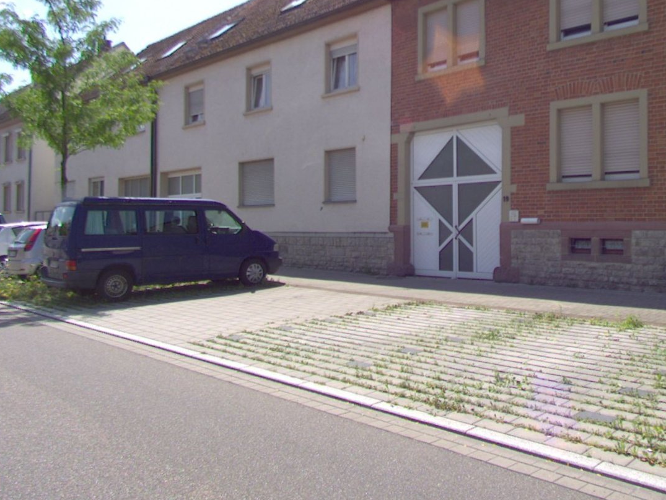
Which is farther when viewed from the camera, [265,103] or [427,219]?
[265,103]

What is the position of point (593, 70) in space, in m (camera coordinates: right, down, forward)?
(5.16, -3.47, 11.55)

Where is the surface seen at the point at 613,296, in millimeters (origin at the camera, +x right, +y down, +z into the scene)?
(4935, 823, 10387)

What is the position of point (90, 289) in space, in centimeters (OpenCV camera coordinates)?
(-490, 75, 1369)

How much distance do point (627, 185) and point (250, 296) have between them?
754cm

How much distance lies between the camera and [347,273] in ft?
54.3

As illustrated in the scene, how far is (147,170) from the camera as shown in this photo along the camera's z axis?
87.0 ft

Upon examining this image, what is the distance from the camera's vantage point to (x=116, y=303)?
12.2 meters

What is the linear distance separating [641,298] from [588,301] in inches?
39.0

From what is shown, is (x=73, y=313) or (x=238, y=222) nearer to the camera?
(x=73, y=313)

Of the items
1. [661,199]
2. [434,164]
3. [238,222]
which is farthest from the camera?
[434,164]

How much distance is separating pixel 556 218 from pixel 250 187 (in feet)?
37.9

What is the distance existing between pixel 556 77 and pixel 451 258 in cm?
623

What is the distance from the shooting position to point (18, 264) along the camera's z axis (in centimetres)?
1582

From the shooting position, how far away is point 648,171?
10782mm

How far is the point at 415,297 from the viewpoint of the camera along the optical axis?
1108cm

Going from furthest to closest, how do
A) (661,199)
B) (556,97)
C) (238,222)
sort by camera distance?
(238,222) > (556,97) > (661,199)

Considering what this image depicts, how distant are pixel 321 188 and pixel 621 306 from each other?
10454 mm

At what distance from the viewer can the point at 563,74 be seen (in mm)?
12084

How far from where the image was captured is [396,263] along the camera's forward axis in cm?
1586

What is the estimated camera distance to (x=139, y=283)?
12.8m

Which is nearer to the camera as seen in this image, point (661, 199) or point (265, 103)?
point (661, 199)

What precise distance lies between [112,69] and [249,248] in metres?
5.48
